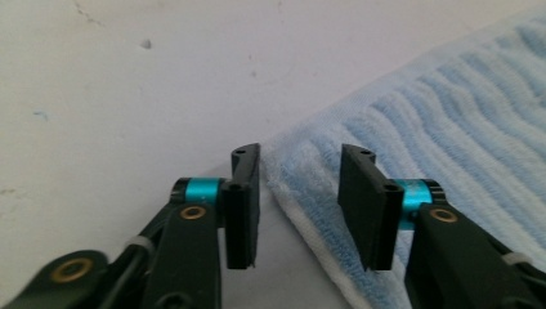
1. Which is at less depth: point (312, 177) or point (334, 77)?
point (312, 177)
2. Based on this photo, what's the distance between point (334, 77) and point (338, 120)? I need it in cm.
3.7 cm
3. Given point (170, 18) and point (477, 220), return the one closer to the camera.
point (477, 220)
4. Compute the depth of point (245, 40) in camera coordinates. I need it in cm.
15.7 cm
5. What's the depth of point (367, 44) in this frame? I need it in cm.
16.7 cm
6. How far does point (245, 40) sit from point (477, 220)? I need it in cm.
13.8 cm
7. Looking at this photo, what's the depth of point (338, 120)? I need it in cm.
12.5 cm
8. How long would a straight line from point (367, 44) to point (170, 18) be? I need it in cm.
11.6 cm
